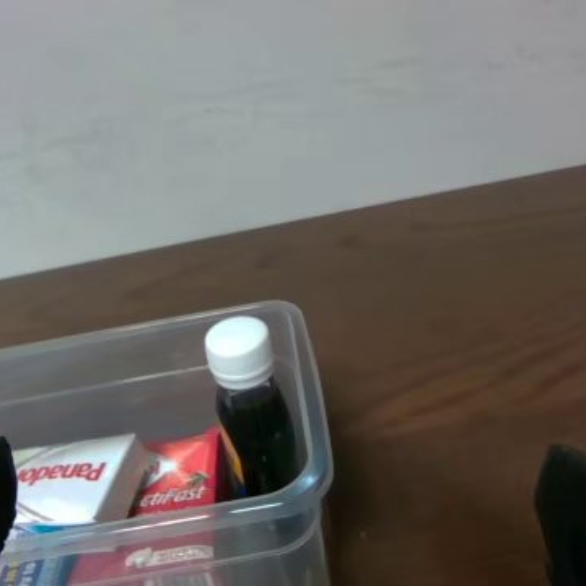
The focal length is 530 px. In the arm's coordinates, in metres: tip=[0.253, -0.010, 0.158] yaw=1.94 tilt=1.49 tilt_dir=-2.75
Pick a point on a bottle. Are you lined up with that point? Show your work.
Bottle: pixel (249, 409)
Where the gripper would land if it went straight down: below the image
Gap right in the image ≈ -0.029 m
Gap up in the image ≈ 0.108 m
Image right, in the arm's axes = (cos(yaw), sin(yaw)) = (cos(1.94), sin(1.94)) = (-0.361, 0.933)
Image up, in the arm's axes = (-sin(yaw), cos(yaw)) = (-0.933, -0.361)
Move = gap right × image right + gap up × image up = -0.029 × (-0.361, 0.933) + 0.108 × (-0.933, -0.361) = (-0.090, -0.066) m
New position = tip + move = (0.253, -0.010) + (-0.090, -0.066) = (0.163, -0.076) m
Distance to move = √((-0.090)² + (-0.066)²) = 0.112 m
Lined up (within 0.02 m)? 0.112 ≥ 0.02, so no
